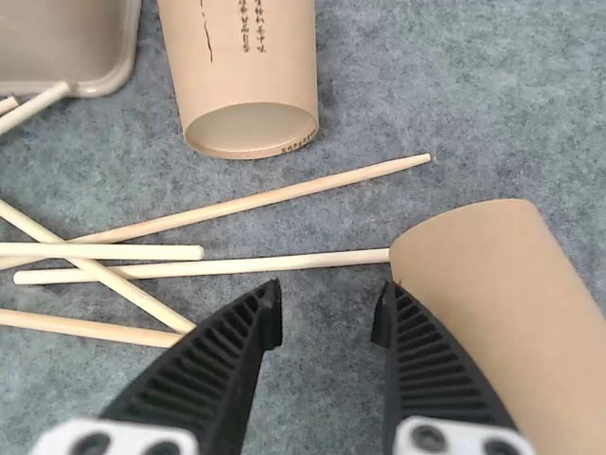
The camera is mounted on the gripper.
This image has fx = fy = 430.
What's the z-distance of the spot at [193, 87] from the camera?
It's 14.9 cm away.
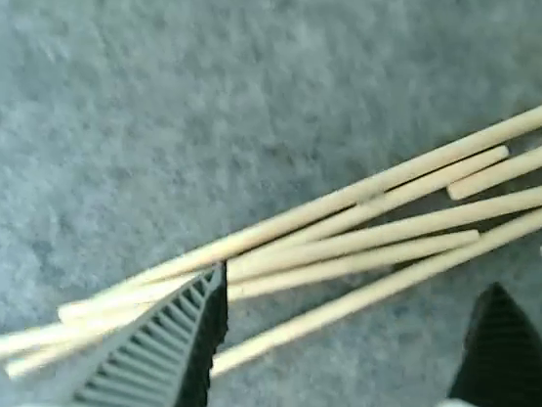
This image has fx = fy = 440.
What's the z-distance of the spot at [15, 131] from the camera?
It's 15.1 cm away.
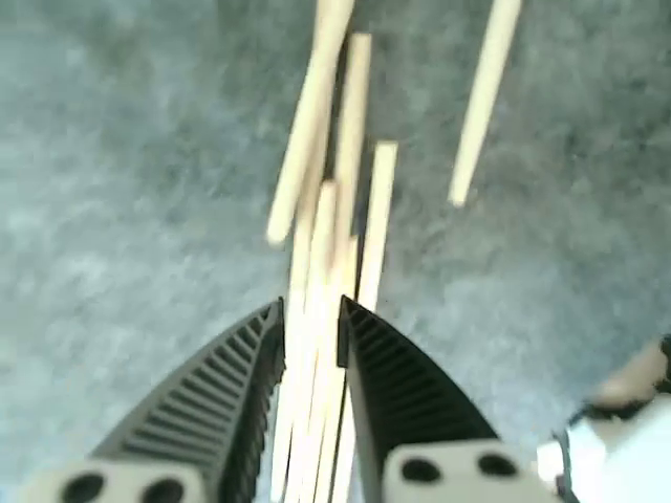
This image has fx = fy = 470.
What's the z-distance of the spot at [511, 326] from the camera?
It's 16.8 cm away.
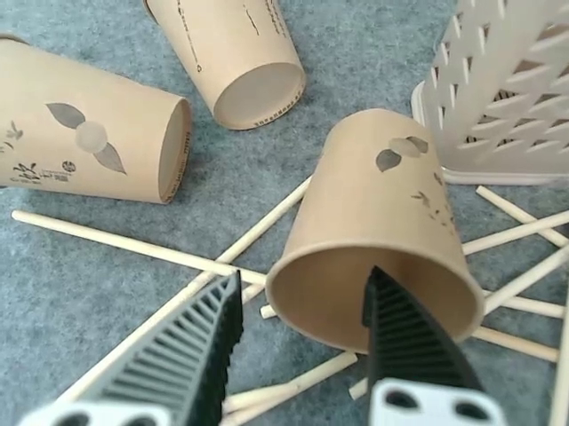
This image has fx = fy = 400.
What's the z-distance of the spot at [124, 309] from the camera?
It's 18.0 cm away.
